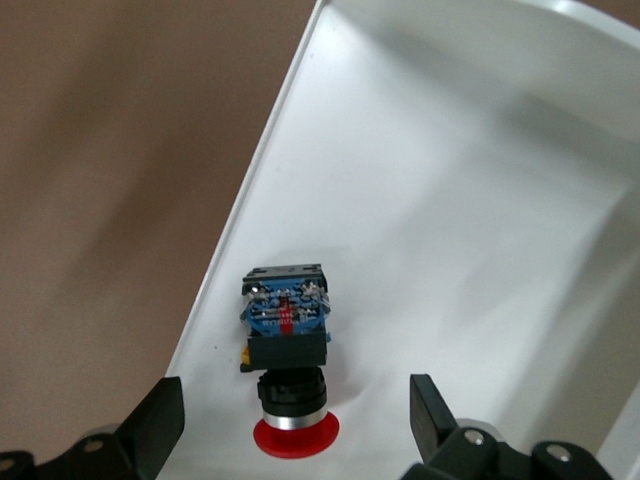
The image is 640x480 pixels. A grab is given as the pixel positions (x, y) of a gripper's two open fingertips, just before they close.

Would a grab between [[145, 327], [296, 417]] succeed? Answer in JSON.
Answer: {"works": false, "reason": "finger_hits_object"}

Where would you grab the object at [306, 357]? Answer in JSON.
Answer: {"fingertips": [[235, 349], [348, 342]]}

